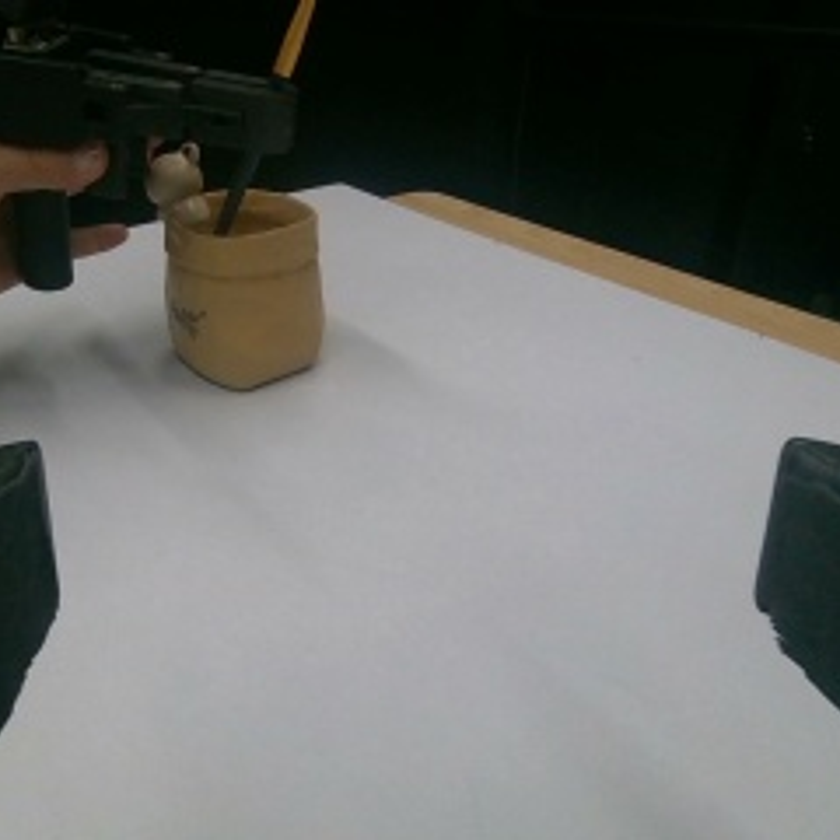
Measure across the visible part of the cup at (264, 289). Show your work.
Real size ≈ 7.4 cm
Edges: (165, 297), (319, 285)
Size in pixels = √((319 - 165)² + (297 - 285)²) = 154 px
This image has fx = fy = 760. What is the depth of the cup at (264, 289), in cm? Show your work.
Depth = focal length × real size / size in pixels = 760 × 7.4 / 154 = 36.5 cm
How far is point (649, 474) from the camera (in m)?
0.310
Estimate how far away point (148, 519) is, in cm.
28.9
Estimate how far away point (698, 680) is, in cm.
22.2
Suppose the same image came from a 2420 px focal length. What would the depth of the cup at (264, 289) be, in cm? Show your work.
Depth = focal length × real size / size in pixels = 2420 × 7.4 / 154 = 116.3 cm
